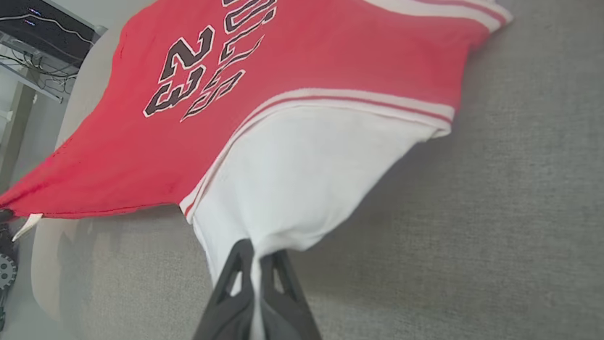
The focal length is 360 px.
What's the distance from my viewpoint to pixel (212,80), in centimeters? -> 29 cm.
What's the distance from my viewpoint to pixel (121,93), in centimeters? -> 39 cm.
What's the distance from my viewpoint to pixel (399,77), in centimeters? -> 17 cm.
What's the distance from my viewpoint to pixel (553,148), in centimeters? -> 16 cm.
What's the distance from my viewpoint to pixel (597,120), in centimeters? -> 15 cm.
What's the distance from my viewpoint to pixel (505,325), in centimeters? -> 15 cm.
